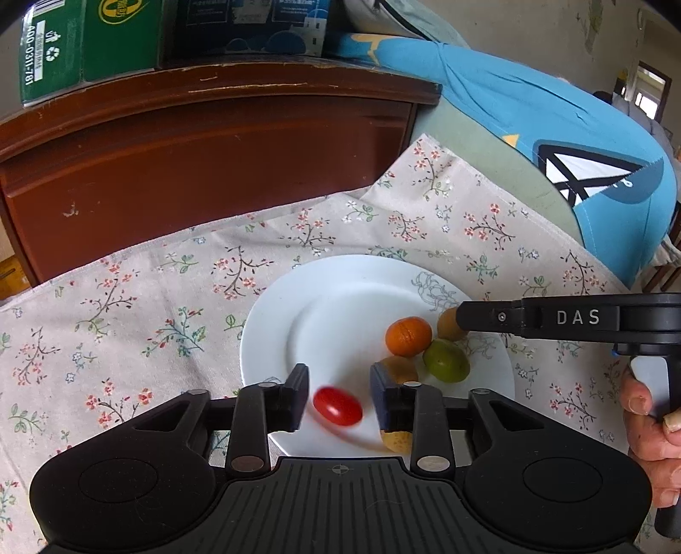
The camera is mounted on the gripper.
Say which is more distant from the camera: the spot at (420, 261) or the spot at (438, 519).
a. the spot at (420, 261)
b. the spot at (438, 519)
a.
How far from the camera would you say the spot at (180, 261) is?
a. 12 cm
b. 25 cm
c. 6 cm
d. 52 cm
b.
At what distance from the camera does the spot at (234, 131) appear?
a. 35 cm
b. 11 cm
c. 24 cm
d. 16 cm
c.
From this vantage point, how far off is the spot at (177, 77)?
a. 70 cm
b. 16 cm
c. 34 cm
b.
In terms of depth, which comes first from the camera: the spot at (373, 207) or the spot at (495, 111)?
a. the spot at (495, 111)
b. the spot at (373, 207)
a.
